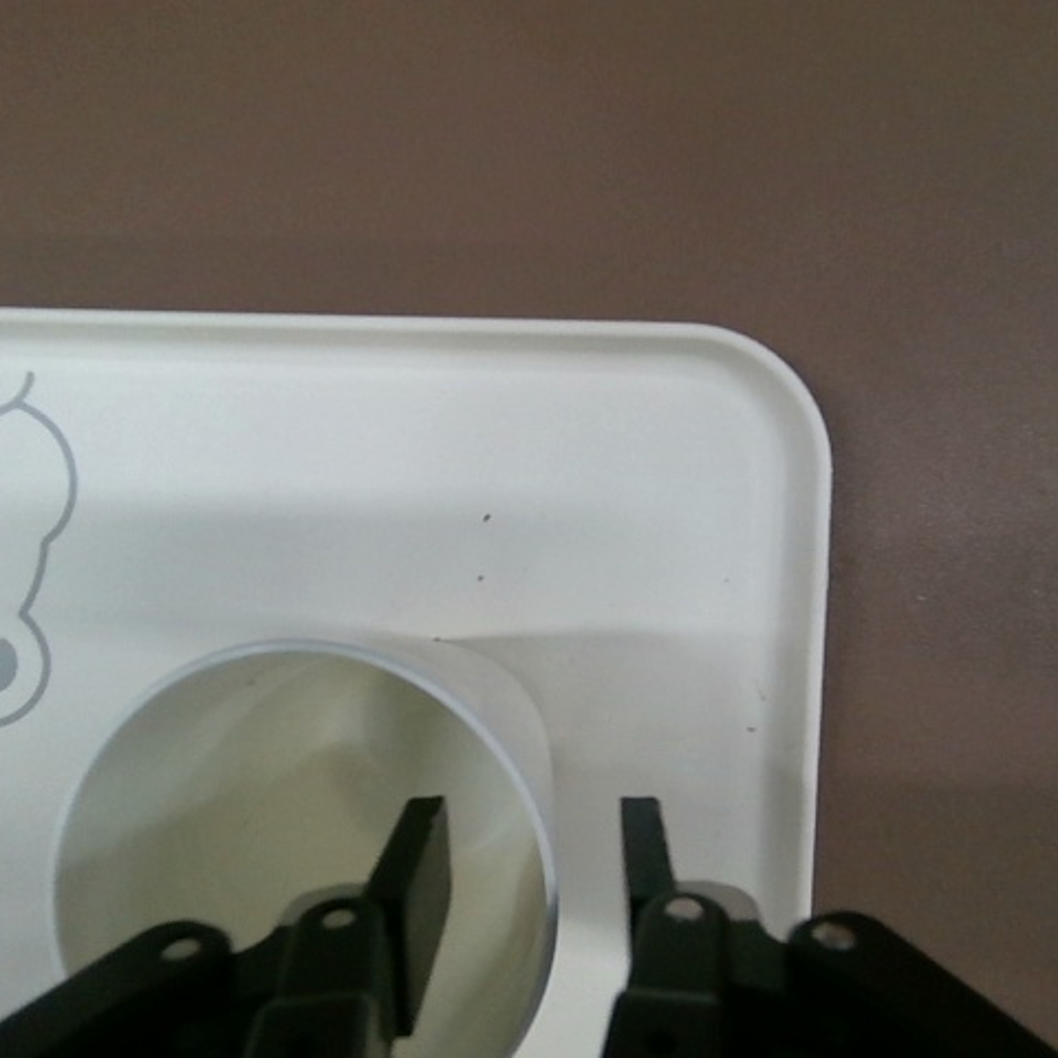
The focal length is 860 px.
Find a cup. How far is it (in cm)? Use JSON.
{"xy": [252, 787], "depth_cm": 17.3}
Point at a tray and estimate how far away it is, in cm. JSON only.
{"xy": [589, 505], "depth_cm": 20.3}
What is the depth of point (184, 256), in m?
0.214
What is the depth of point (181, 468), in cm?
21.1
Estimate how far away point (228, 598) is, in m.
0.211
